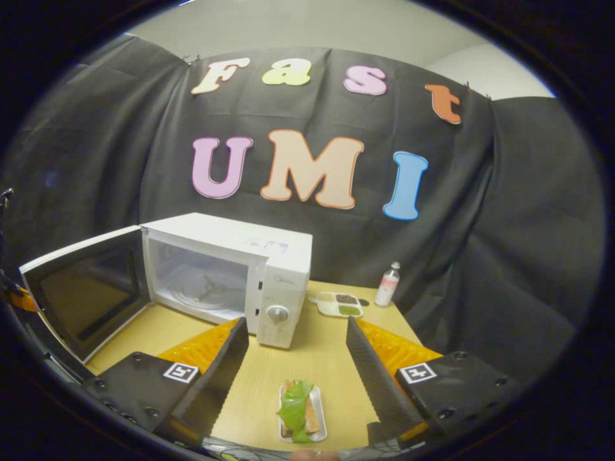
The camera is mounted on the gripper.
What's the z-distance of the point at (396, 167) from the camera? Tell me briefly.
73.7 centimetres or so.

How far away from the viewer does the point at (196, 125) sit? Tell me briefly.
Close to 75.3 centimetres.

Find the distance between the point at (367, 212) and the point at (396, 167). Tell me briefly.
roughly 24.8 centimetres

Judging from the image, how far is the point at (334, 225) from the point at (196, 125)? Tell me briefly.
roughly 83.9 centimetres

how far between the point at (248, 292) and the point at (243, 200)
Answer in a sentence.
I get 50.4 centimetres.

